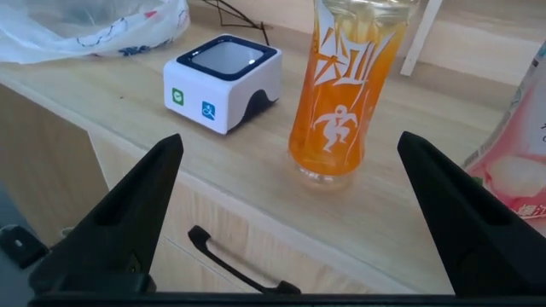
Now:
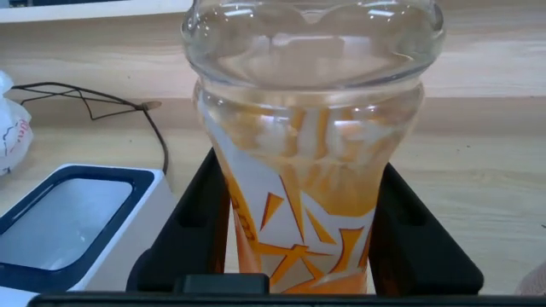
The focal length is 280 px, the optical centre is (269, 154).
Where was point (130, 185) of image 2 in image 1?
[262, 52]
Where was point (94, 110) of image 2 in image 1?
[224, 18]
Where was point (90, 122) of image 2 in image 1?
[220, 27]
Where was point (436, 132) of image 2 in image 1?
[493, 106]
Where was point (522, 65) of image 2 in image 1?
out of view
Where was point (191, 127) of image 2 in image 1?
[293, 49]
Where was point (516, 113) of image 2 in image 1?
out of view
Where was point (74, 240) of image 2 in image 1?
[232, 66]
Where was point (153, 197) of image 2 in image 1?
[273, 62]
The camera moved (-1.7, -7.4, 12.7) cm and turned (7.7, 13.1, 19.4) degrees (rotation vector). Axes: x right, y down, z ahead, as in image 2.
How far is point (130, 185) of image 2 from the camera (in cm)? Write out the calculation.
Match in image 1: (262, 52)
Lens distortion: small
With the camera's turn undone = (262, 52) rotated by (-7.7, -13.1, -19.4) degrees = (171, 108)
Disparity in y = 108 - 185 = -77 px
Pixels from centre = 108 - 154 = -46 px
Depth = (focal length × move down - pixels from centre × move ahead) / disparity = (280 × (-7.4) - (-46) × 12.7) / (-77) = (-2072 - (-584.2)) / (-77) = -1487.8 / (-77) = 19.3 cm
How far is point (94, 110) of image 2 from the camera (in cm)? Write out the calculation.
Match in image 1: (224, 18)
Lens distortion: small
With the camera's turn undone = (224, 18) rotated by (-7.7, -13.1, -19.4) degrees = (121, 86)
Disparity in x = 121 - 94 = 27 px
Pixels from centre = 121 - 269 = -148 px
Depth = (focal length × move right - pixels from centre × move ahead) / disparity = (280 × (-1.7) - (-148) × 12.7) / 27 = (-476 - (-1879.6)) / 27 = 1403.6 / 27 = 52.0 cm
